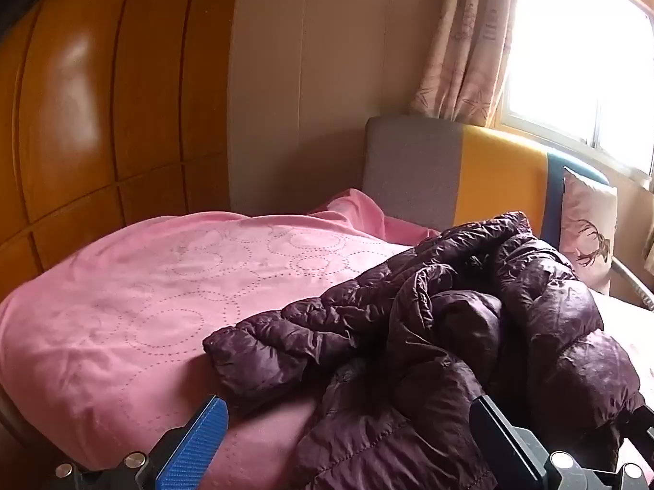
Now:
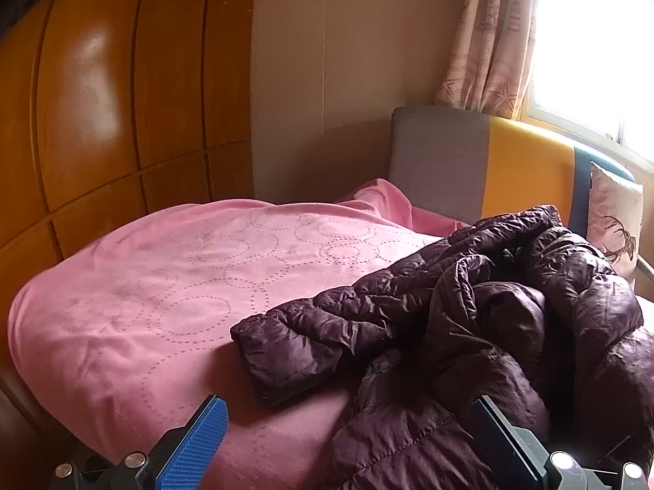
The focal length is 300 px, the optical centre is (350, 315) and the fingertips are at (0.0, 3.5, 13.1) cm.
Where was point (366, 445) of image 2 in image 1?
[327, 449]
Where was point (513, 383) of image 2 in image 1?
[464, 388]
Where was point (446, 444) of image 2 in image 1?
[400, 447]
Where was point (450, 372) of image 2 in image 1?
[407, 379]
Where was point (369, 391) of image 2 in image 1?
[332, 399]
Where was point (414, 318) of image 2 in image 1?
[377, 327]
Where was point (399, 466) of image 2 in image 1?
[356, 468]
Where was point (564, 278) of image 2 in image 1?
[520, 285]
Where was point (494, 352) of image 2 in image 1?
[448, 359]
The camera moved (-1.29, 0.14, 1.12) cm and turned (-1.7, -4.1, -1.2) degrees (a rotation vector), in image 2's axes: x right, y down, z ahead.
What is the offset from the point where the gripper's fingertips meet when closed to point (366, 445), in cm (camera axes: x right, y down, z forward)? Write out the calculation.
In image 1: (327, 449)
Lens distortion: too large to triangulate
Depth ≈ 16.2 cm
Right of the camera ≈ 1.0 cm
Down from the camera ≈ 7.5 cm
Offset = (right, down, depth) - fingertips = (1.0, 7.5, 16.2) - (0.0, 3.5, 13.1) = (1.0, 4.0, 3.1) cm
Between the fingers? no
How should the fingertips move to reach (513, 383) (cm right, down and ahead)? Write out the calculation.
In image 1: (464, 388)
Lens distortion: too large to triangulate
Depth ≈ 14.0 cm
Right of the camera ≈ 8.7 cm
Down from the camera ≈ 3.6 cm
Offset = (right, down, depth) - fingertips = (8.7, 3.6, 14.0) - (0.0, 3.5, 13.1) = (8.7, 0.1, 0.9) cm
Between the fingers? no
